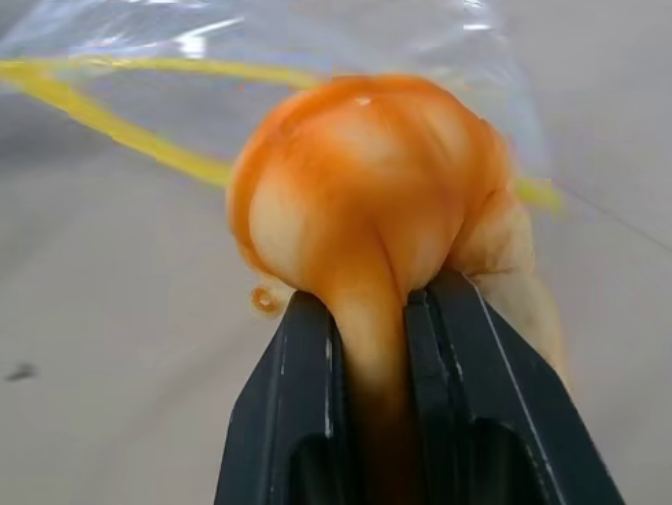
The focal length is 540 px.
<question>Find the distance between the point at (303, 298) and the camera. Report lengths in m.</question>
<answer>0.076 m</answer>
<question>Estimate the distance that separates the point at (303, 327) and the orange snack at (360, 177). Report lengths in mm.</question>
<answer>21 mm</answer>
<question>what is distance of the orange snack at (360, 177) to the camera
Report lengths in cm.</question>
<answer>7.0 cm</answer>
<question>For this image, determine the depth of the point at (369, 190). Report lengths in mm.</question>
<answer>70 mm</answer>
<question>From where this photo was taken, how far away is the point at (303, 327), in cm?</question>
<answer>7.1 cm</answer>
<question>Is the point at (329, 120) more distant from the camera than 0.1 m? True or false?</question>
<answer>false</answer>
